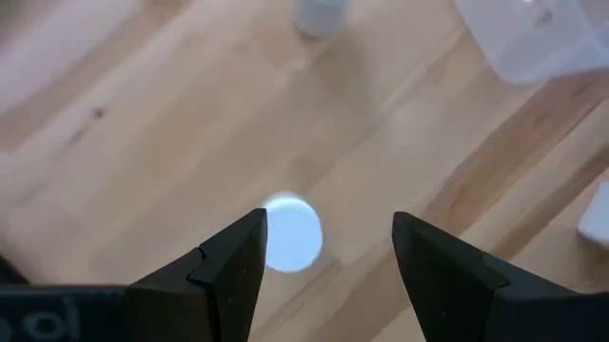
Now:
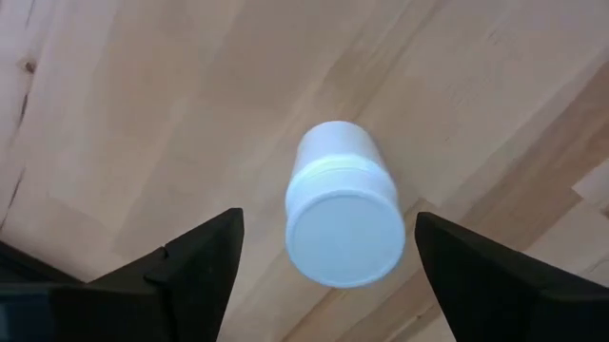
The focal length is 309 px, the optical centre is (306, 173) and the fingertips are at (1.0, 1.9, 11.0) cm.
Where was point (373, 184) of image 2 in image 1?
[312, 214]
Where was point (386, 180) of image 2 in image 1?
[318, 225]
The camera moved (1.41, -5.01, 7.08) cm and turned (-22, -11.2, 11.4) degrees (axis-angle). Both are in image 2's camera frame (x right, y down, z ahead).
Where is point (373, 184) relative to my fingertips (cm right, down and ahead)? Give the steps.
Same point in image 1: (312, 214)
Lens distortion: small
With the camera's turn undone = (312, 214) rotated by (22, 11.2, -11.4) degrees = (371, 85)
Parallax in y = 85 - 184 = -99 px
Pixels from centre = 85 - 173 = -88 px
Depth = (focal length × move down - pixels from centre × move ahead) / parallax = (309 × (-5.01) - (-88) × 7.08) / (-99) = (-1548.09 - (-623.04)) / (-99) = -925.05 / (-99) = 9.3 cm
Right of the camera = (x - centre x) × depth / focal length = (373 - 306) × 9.3 / 309 = 2.0 cm
Down from the camera = (y - centre y) × depth / focal length = (184 - 173) × 9.3 / 309 = 0.3 cm
From the fingertips = (right, down, depth) - fingertips = (2.0, 0.3, 9.3) - (1.0, 1.9, 11.0) = (1.0, -1.6, -1.7) cm
Between the fingers? no
